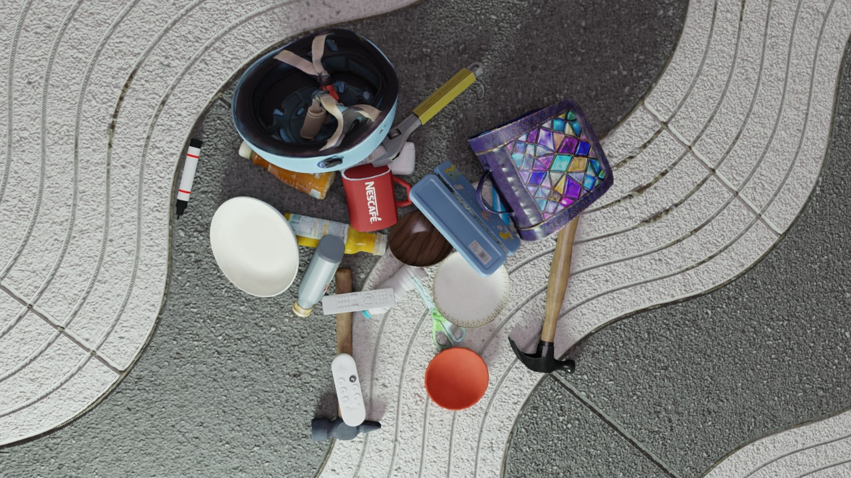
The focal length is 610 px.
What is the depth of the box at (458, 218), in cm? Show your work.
Opposite edges: (424, 175), (504, 262)
Physical span parallel to the image plane ≈ 20.8 cm
Apparent span = √((504 − 424)² + (262 − 175)²) = 118 px
Distance = focal length × physical span ÷ apparent span = 610 × 20.8 ÷ 118 = 107.5 cm
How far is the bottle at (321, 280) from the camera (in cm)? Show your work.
Opposite edges: (336, 236), (300, 316)
Physical span parallel to the image plane ≈ 15.4 cm
Apparent span = √((336 − 300)² + (316 − 236)²) = 88 px
Distance = focal length × physical span ÷ apparent span = 610 × 15.4 ÷ 88 = 106.8 cm
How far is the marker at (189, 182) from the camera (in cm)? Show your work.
Opposite edges: (196, 139), (177, 218)
Physical span parallel to the image plane ≈ 14.3 cm
Apparent span = √((196 − 177)² + (218 − 139)²) = 81 px
Distance = focal length × physical span ÷ apparent span = 610 × 14.3 ÷ 81 = 107.7 cm
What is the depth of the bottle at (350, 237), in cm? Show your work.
Opposite edges: (287, 220), (387, 239)
Physical span parallel to the image plane ≈ 18.2 cm
Apparent span = √((387 − 287)² + (239 − 220)²) = 102 px
Distance = focal length × physical span ÷ apparent span = 610 × 18.2 ÷ 102 = 108.8 cm
